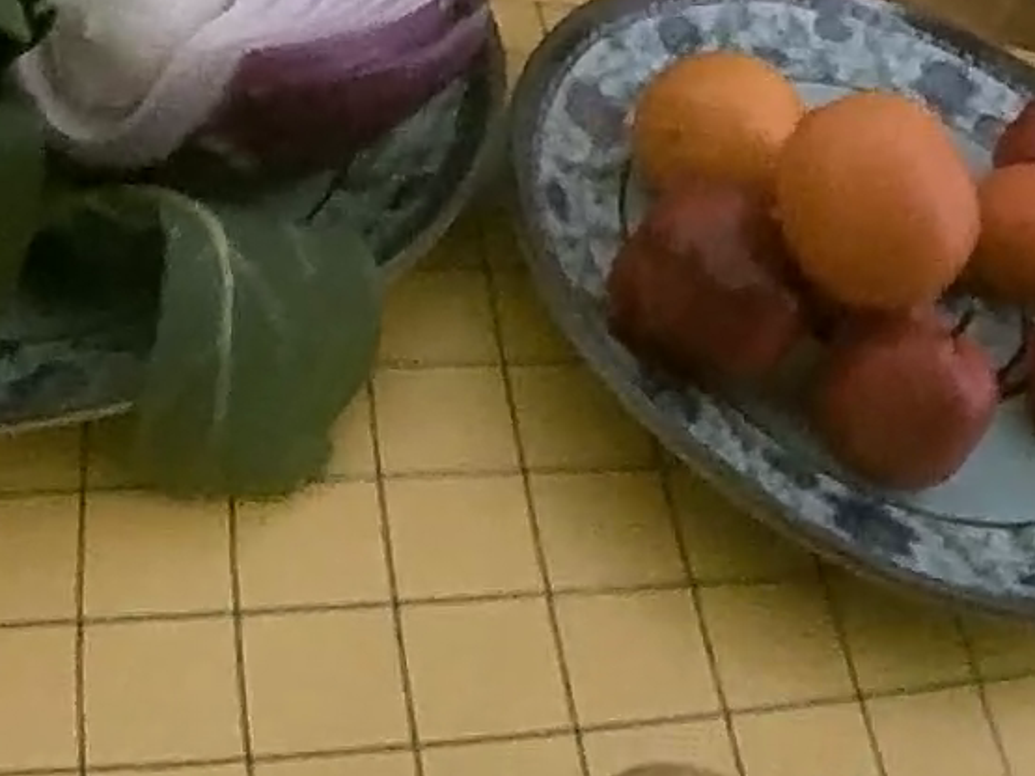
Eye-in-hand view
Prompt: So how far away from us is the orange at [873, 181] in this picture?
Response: It's 16.0cm away.

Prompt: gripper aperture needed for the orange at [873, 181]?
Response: My estimate is 3.1cm.

